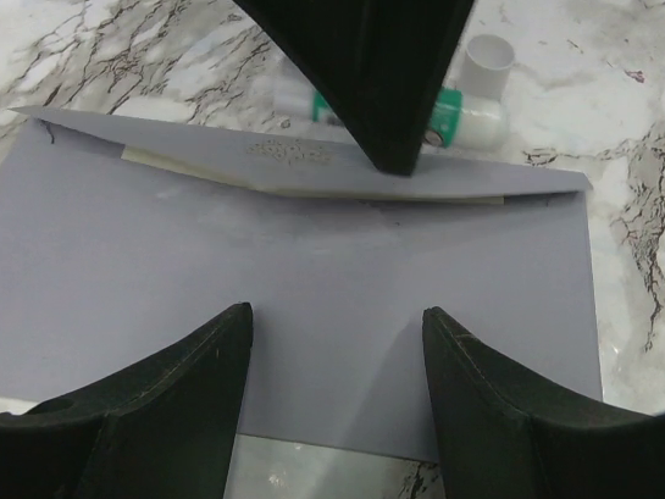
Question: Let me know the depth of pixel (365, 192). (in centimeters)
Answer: Depth: 16.9 cm.

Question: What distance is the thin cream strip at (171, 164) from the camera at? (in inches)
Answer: The thin cream strip at (171, 164) sits about 7.2 in away.

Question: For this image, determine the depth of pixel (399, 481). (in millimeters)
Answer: I'd say 133 mm.

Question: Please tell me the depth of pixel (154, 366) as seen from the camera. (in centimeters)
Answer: Estimated at 9.6 cm.

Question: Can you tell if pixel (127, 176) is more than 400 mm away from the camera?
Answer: nope

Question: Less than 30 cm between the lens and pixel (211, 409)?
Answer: yep

